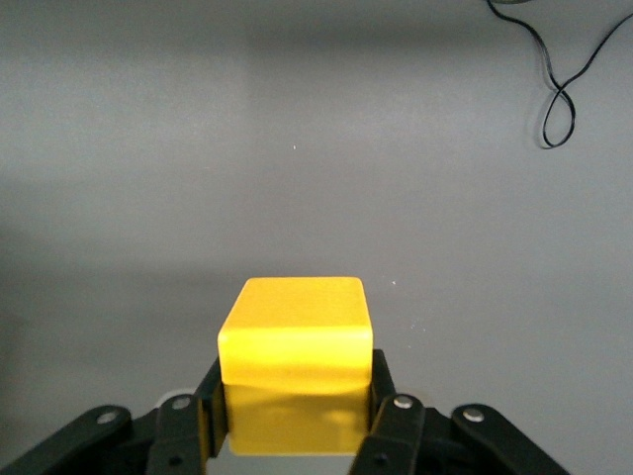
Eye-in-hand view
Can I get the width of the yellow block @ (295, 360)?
5.2 cm
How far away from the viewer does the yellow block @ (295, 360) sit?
12.9 cm
